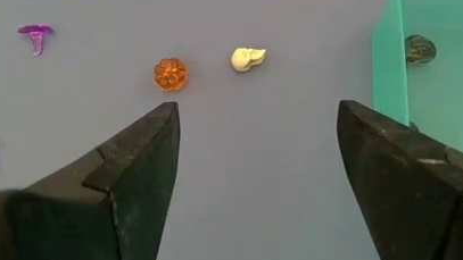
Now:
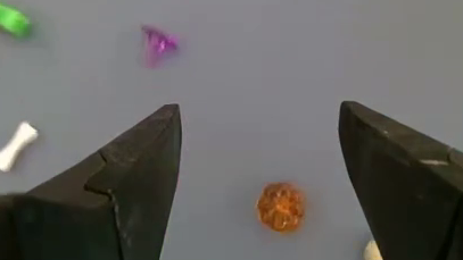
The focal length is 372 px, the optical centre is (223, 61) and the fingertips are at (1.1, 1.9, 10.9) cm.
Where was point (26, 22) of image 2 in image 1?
out of view
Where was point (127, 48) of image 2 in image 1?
[18, 51]
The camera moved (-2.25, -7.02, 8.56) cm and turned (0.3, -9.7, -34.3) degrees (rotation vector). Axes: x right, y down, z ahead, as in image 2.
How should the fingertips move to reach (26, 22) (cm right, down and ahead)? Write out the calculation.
Same point in image 1: out of view, so can't triangulate
Depth: about 21.1 cm
Right of the camera: about -11.3 cm
Down from the camera: about -2.3 cm
Offset = (right, down, depth) - fingertips = (-11.3, -2.3, 21.1) - (1.1, 1.9, 10.9) = (-12.4, -4.2, 10.2) cm
Between the fingers? no
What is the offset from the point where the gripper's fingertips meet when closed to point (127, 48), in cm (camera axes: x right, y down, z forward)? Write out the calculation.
Same point in image 1: (18, 51)
Lens distortion: small
Corrected for the turn = (18, 51) rotated by (-0.3, 9.7, 34.3) degrees = (127, -35)
Parallax in y = -35 - 48 = -83 px
Pixels from centre = -35 - 61 = -96 px
Depth = (focal length * move down - pixels from centre * move ahead) / parallax = (372 * (-7.02) - (-96) * 8.56) / (-83) = (-2611.44 - (-821.76)) / (-83) = -1789.68 / (-83) = 21.6 cm
Right of the camera = (x - centre x) * depth / focal length = (127 - 223) * 21.6 / 372 = -5.6 cm
Down from the camera = (y - centre y) * depth / focal length = (48 - 61) * 21.6 / 372 = -0.8 cm
Offset = (right, down, depth) - fingertips = (-5.6, -0.8, 21.6) - (1.1, 1.9, 10.9) = (-6.7, -2.7, 10.7) cm
Between the fingers? no
